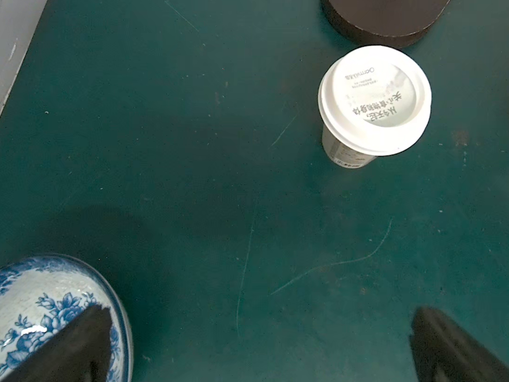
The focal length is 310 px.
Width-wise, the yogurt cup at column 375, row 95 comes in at 2.8 inches.
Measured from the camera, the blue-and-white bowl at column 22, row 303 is 8.1 inches away.
